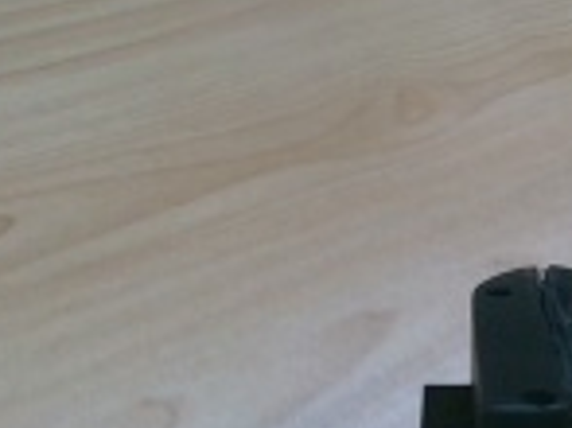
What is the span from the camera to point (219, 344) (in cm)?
18.9

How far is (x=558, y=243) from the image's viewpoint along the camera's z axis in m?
0.201

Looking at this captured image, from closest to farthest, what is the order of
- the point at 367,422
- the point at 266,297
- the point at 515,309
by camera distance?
the point at 515,309, the point at 367,422, the point at 266,297

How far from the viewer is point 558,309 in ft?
0.345

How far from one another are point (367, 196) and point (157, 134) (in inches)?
2.24

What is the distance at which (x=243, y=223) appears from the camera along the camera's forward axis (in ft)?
0.688

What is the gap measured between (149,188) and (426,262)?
0.070m

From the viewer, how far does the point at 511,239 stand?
0.203 meters

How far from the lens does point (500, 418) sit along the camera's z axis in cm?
7.9

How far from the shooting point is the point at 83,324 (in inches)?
7.65

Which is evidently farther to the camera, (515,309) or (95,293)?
(95,293)

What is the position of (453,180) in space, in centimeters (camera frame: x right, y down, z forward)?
(4.3, -0.9, 21.5)

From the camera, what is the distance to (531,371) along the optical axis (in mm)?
86

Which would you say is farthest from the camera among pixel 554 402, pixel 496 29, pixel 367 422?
pixel 496 29

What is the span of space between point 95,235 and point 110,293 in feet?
0.057

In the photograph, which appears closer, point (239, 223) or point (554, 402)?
point (554, 402)

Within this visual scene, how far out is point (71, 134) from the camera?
23.0cm

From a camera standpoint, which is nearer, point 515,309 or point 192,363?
point 515,309

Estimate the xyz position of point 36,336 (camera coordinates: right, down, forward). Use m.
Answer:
(-0.052, 0.027, 0.193)

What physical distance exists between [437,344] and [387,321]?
0.013 m

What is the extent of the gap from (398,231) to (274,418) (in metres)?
0.056

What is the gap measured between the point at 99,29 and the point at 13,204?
0.209 feet

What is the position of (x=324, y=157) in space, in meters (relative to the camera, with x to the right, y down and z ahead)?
(0.011, -0.014, 0.222)
